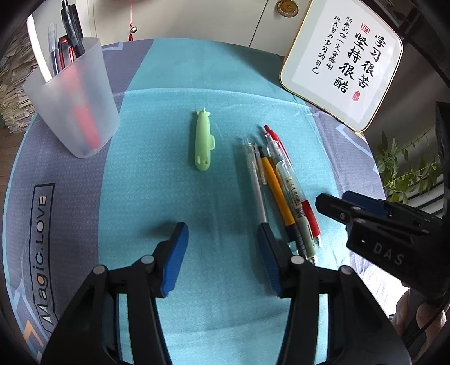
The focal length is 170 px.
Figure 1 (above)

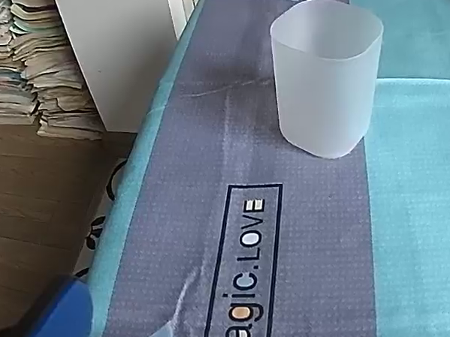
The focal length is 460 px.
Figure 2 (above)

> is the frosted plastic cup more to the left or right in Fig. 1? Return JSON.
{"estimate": "left"}
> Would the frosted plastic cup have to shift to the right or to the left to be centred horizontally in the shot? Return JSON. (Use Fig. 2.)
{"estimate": "left"}
